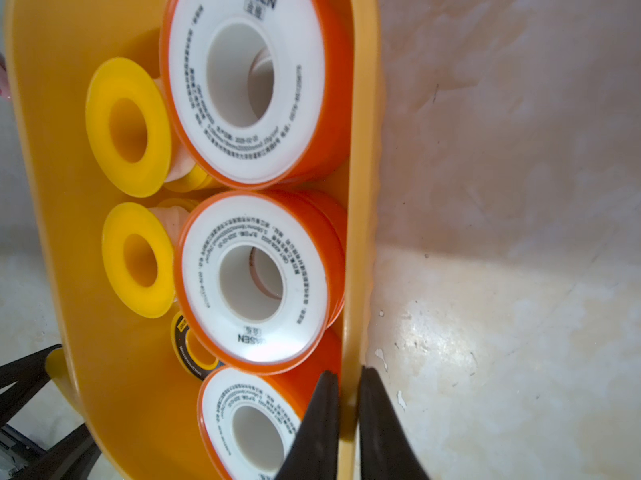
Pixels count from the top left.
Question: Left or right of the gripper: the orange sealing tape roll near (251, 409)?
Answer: Left

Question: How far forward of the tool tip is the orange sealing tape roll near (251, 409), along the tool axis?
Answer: 2 centimetres

